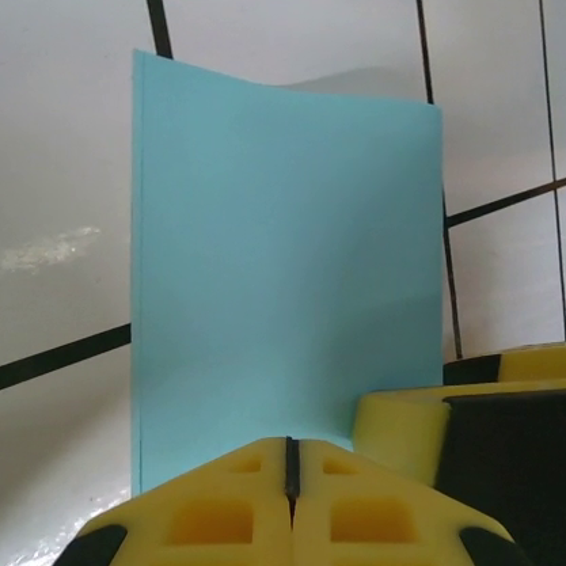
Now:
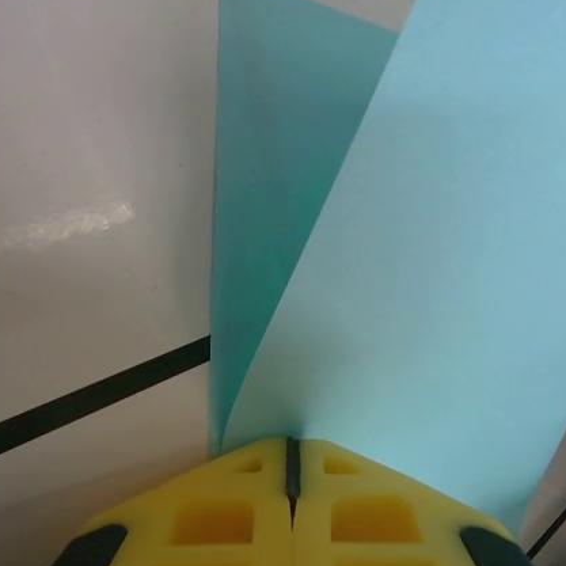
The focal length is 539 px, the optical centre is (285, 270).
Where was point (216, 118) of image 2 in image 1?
[149, 153]
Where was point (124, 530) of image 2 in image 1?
on the gripper
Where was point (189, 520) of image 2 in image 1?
on the gripper
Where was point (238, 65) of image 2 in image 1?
[166, 115]
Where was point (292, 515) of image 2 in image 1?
on the gripper
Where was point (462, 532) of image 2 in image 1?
on the gripper
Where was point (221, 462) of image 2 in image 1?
on the gripper
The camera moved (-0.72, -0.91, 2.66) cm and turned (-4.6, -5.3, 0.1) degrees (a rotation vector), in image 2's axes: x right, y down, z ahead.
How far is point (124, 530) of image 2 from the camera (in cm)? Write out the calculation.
Same point in image 1: it moves with the camera, so can't triangulate
Depth ~ 6.3 cm
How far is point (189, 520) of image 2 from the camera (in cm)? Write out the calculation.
Same point in image 1: it moves with the camera, so can't triangulate
Depth ~ 7.1 cm
